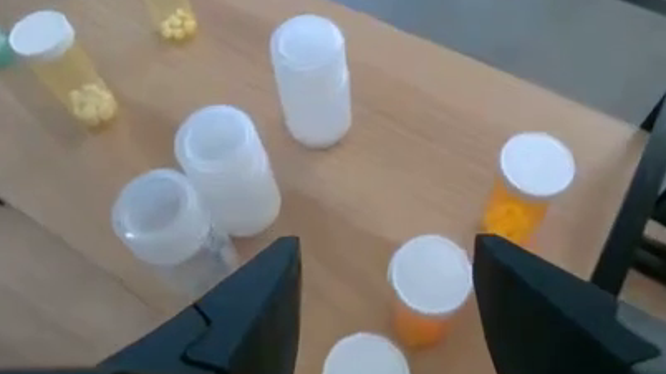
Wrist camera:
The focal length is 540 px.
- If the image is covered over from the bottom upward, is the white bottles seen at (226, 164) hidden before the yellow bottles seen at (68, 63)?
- yes
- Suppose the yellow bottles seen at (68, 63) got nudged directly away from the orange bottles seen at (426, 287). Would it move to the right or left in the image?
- left
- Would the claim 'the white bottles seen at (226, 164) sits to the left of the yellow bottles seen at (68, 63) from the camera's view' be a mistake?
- yes
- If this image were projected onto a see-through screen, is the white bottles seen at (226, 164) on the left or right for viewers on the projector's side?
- left
